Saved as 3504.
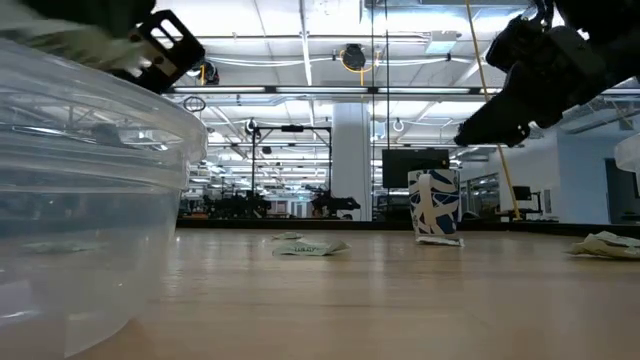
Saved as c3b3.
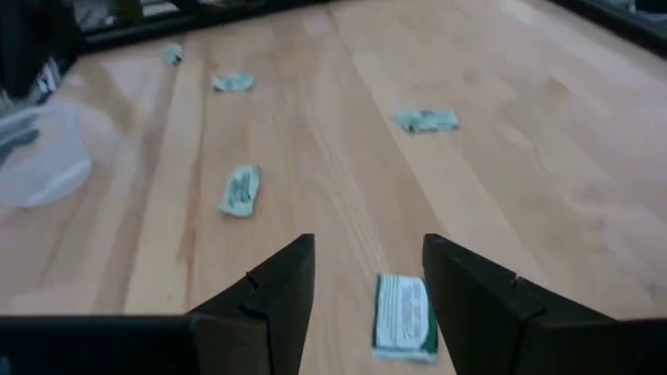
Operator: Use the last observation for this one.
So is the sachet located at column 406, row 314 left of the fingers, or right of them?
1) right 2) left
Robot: 1
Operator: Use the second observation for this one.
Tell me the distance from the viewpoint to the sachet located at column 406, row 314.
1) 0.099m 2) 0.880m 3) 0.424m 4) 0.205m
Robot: 4
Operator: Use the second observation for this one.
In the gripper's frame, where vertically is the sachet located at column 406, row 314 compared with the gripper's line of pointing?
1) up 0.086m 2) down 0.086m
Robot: 2
